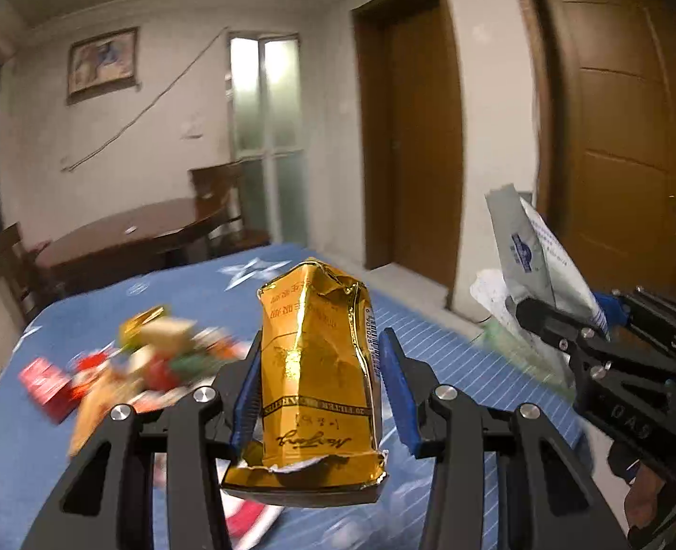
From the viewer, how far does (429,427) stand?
0.065 meters

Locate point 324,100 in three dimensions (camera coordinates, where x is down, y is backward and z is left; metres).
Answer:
(-1.501, -2.201, 0.105)

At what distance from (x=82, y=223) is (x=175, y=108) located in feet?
3.586

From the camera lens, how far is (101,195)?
152.3 cm

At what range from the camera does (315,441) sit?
0.230 ft

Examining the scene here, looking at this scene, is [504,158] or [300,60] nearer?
[504,158]

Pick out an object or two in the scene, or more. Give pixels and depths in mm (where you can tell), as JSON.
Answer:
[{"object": "dark wooden table", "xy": [134, 235], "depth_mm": 950}, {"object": "pouch", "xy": [528, 249]}, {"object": "crumpled gold foil cigarette pack", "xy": [317, 368], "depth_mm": 84}, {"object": "blue checked table", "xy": [182, 297], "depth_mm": 494}]

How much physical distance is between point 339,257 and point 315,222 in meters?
0.391

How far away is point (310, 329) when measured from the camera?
8.9 centimetres

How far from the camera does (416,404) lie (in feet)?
0.235

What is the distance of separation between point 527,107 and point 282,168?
197.0 cm

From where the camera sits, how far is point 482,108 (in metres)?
1.139

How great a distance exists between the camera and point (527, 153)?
1033mm

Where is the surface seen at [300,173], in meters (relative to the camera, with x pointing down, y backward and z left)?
(-0.895, -2.469, 0.330)

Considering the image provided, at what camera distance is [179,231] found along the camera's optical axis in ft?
3.190

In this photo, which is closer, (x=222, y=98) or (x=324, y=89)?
(x=222, y=98)

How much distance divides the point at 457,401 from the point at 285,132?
8.453 ft
